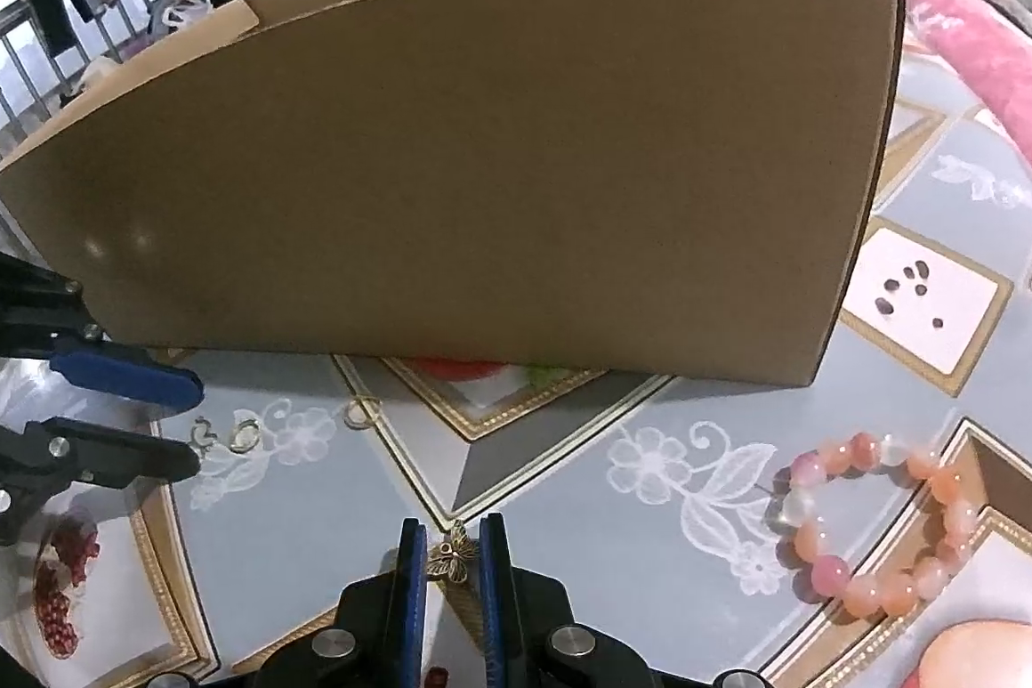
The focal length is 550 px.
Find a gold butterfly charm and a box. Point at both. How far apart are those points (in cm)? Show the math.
Gold butterfly charm: at (447, 564), depth ≈ 13.5 cm
Box: at (611, 138), depth ≈ 9.5 cm
Offset in the image plane ≈ 9.8 cm
Depth offset = 13.5 − 9.5 = 4.0 cm
Distance = √(offset in the image plane² + depth offset²) = √(9.8² + 4.0²) = 10.6 cm
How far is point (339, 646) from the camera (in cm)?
7.7
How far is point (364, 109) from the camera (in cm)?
10.2
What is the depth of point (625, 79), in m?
0.08
